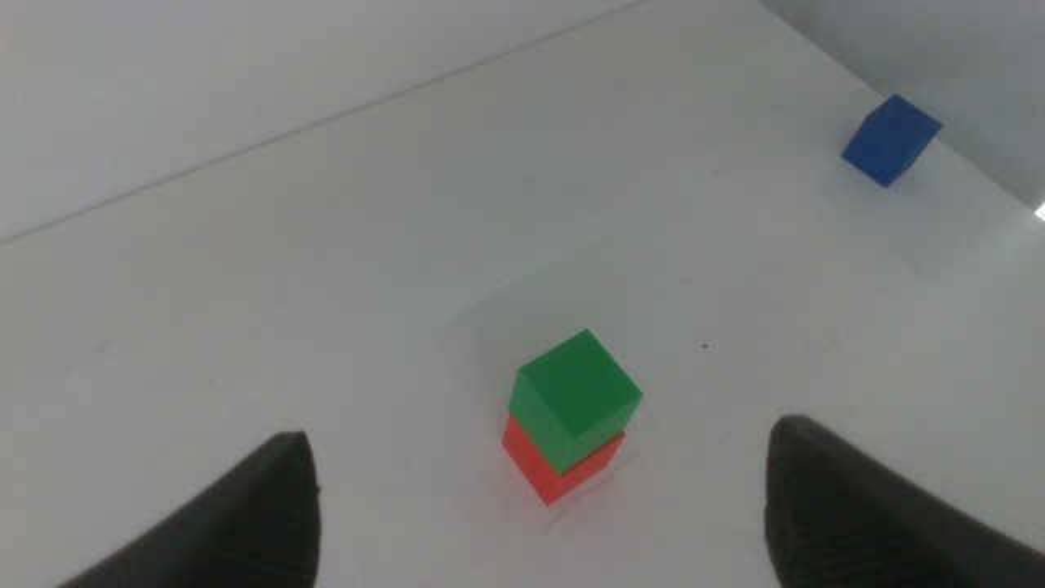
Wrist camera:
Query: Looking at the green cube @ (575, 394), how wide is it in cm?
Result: For the green cube @ (575, 394), the width is 6.7 centimetres.
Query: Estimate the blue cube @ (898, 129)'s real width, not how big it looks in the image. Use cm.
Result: Edge to edge, the blue cube @ (898, 129) spans 5.5 centimetres.
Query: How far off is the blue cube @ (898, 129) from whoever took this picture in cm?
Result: The camera sees the blue cube @ (898, 129) at a depth of 65.0 centimetres.
